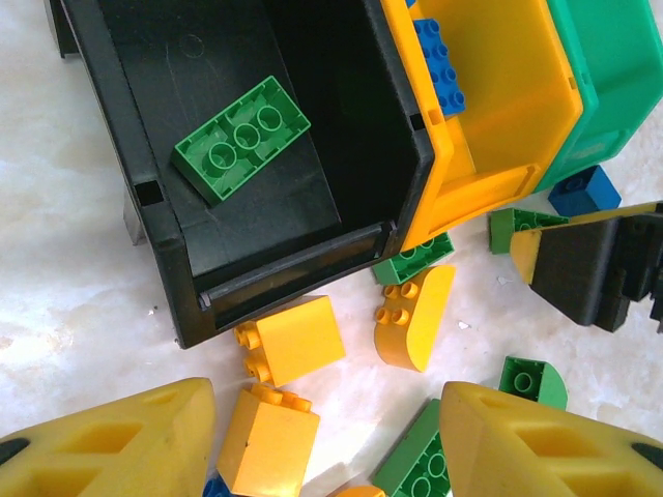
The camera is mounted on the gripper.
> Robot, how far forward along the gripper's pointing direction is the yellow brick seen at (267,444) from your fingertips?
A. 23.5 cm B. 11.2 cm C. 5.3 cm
C
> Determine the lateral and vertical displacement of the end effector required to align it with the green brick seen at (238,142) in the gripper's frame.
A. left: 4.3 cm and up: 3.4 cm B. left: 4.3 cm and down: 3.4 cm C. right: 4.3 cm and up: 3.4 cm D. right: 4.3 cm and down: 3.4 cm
A
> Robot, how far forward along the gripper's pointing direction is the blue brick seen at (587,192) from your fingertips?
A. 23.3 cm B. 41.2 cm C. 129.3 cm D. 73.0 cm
A
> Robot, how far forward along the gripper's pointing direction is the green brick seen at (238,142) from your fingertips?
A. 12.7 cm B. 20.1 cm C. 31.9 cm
A
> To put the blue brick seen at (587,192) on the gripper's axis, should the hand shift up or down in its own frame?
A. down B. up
A
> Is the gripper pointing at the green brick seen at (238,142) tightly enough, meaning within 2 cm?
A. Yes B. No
B
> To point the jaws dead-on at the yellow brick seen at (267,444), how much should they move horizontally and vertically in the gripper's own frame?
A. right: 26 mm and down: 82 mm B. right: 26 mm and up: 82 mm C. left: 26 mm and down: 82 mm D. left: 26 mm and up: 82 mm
C
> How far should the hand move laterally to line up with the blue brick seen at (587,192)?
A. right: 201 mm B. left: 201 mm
A
